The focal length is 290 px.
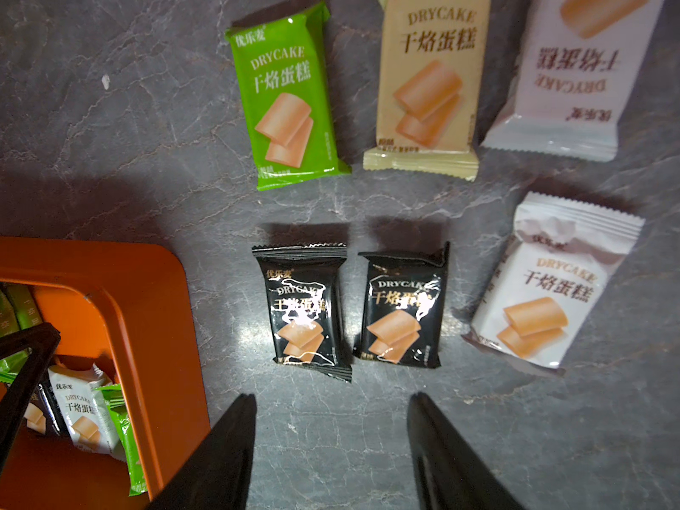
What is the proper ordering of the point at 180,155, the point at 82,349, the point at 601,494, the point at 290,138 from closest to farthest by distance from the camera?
the point at 290,138 < the point at 180,155 < the point at 601,494 < the point at 82,349

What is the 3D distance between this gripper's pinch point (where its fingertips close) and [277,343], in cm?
9.3

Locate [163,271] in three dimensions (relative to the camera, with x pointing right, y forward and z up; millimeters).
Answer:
(-112, 177, -10)

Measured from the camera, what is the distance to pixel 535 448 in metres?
0.194

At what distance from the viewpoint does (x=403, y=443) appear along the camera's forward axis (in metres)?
0.209

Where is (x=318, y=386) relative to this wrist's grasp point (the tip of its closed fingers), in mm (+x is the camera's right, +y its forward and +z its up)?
(-13, 110, -39)

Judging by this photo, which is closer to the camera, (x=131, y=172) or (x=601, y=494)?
(x=131, y=172)

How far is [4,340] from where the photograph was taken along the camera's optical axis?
15.7 centimetres

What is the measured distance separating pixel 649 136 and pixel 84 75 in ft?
0.987

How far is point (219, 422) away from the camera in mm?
82

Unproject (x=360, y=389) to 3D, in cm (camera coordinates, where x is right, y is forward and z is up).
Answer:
(1.3, 20.1, -8.7)

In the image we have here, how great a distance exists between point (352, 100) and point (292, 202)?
62 millimetres

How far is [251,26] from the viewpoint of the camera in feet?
0.470

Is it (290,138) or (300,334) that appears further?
(300,334)

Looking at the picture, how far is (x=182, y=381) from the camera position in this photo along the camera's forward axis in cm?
19.4

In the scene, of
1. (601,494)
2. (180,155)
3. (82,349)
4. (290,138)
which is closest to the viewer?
(290,138)

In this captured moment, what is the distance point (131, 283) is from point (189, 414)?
0.347 feet

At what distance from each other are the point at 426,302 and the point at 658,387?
5.59 inches

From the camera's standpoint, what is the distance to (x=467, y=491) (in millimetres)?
65

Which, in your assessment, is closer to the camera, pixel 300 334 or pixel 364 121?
pixel 364 121

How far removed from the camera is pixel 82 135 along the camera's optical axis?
175 millimetres

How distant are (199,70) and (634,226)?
0.764 feet

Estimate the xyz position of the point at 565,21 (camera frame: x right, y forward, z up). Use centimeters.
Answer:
(8.9, 11.6, 8.6)

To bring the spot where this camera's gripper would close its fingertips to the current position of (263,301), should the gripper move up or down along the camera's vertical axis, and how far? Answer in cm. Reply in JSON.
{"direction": "up", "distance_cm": 2.0}

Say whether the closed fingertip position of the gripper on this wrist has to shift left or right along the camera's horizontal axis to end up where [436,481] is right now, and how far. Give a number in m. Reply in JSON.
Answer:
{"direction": "right", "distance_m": 0.029}

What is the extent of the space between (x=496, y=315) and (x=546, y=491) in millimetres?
141

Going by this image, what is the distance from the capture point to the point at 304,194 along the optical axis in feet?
0.545
